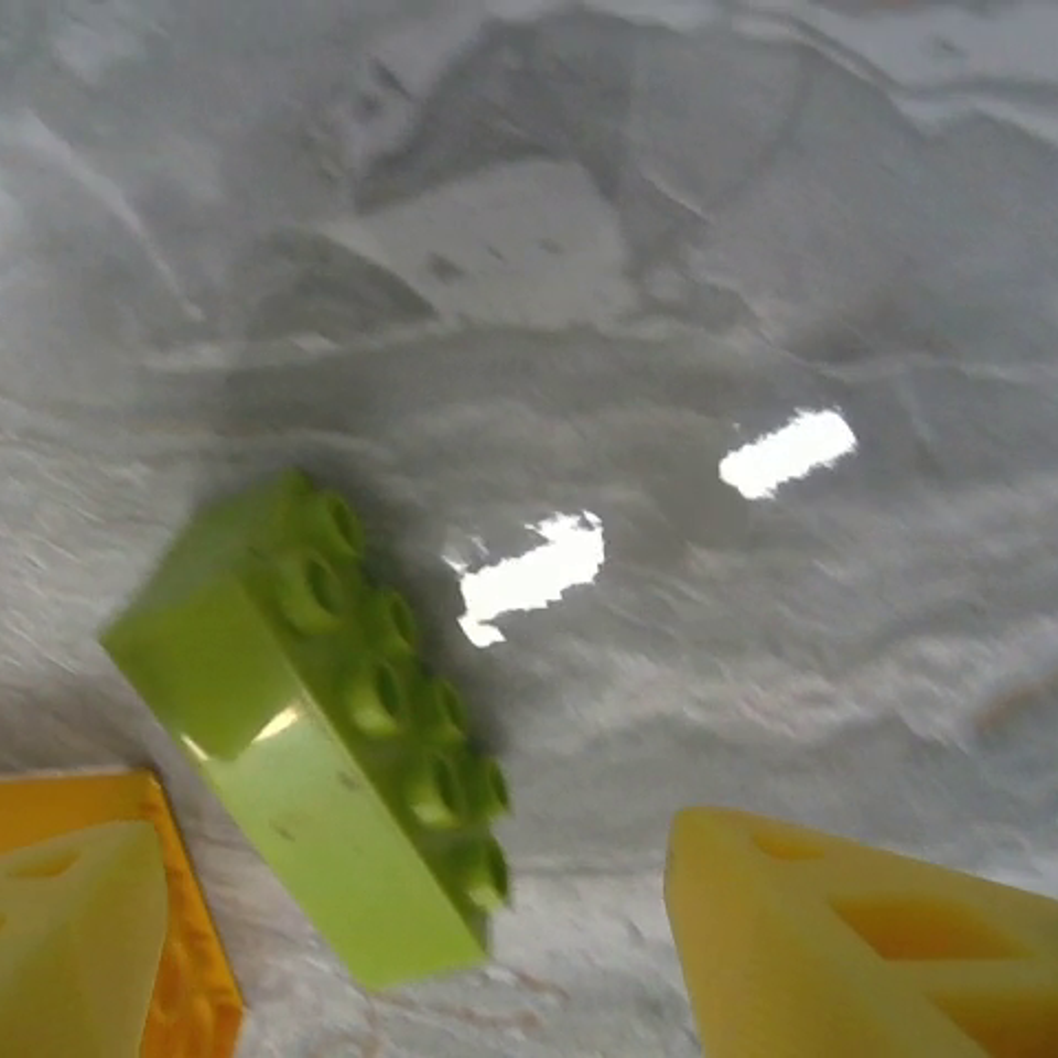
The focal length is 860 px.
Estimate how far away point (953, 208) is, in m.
0.097
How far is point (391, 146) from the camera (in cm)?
9.9
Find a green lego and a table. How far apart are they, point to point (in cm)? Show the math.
Green lego: at (336, 728), depth ≈ 9.7 cm
Table: at (355, 177), depth ≈ 10.1 cm
Offset across the image ≈ 6.4 cm
Depth offset = 10.1 - 9.7 = 0.4 cm
Straight-line distance = √(offset across the image² + depth offset²) = √(6.4² + 0.4²) = 6.4 cm
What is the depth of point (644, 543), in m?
0.118
